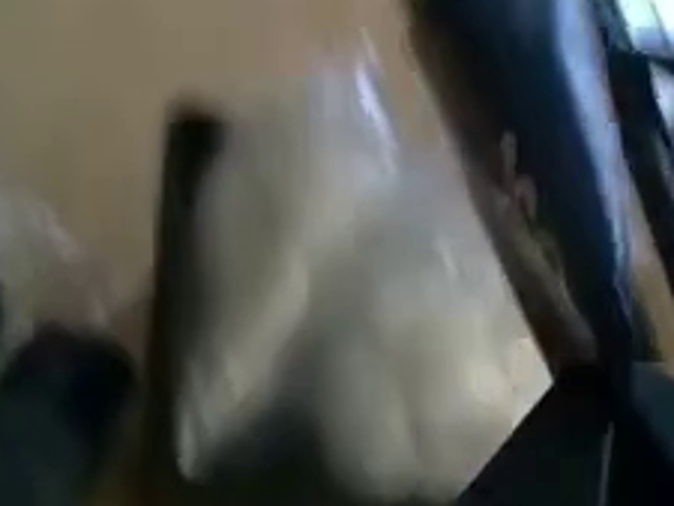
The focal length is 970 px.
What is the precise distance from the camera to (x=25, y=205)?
0.982ft

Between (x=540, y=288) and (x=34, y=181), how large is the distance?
0.229 m

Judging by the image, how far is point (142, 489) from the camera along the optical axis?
0.842 ft

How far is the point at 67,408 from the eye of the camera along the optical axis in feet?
0.771

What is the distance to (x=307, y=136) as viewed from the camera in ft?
0.770

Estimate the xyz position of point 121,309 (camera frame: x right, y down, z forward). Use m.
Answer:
(-0.058, 0.016, 0.289)

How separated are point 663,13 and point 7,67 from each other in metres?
2.831

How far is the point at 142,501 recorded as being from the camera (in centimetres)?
25.5

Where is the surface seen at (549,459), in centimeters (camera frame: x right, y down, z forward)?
(1.7, 1.7, 7.7)

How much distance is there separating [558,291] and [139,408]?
0.179 meters

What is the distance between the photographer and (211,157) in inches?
10.21

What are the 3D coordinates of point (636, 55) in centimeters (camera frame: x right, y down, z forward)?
(15.9, -10.5, 49.6)

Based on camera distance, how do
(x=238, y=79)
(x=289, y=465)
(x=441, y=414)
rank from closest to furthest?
(x=289, y=465), (x=441, y=414), (x=238, y=79)

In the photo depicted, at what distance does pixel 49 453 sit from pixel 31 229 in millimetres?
86

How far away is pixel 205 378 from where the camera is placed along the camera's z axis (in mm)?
227

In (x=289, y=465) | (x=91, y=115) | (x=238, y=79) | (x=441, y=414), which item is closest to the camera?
(x=289, y=465)

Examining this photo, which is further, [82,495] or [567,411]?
[82,495]

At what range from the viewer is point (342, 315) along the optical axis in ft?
0.812

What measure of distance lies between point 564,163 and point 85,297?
0.657 feet

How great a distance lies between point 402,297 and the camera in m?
0.254

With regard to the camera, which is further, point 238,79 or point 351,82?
point 238,79

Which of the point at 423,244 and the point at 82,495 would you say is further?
the point at 423,244

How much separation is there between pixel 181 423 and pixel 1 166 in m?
0.118
